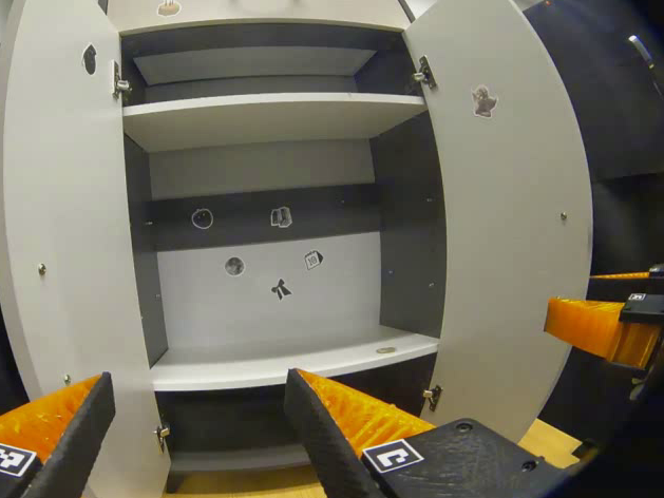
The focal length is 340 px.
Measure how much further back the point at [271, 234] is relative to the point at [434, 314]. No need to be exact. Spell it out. one hundred twenty-three millimetres
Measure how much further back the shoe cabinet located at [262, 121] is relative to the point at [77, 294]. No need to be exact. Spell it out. two hundred sixty-seven millimetres
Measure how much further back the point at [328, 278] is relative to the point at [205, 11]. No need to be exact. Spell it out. three hundred eighty-five millimetres
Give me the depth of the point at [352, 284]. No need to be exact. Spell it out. seven hundred forty-six millimetres
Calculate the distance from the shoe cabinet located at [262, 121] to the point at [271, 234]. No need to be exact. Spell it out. two hundred seventy-six millimetres
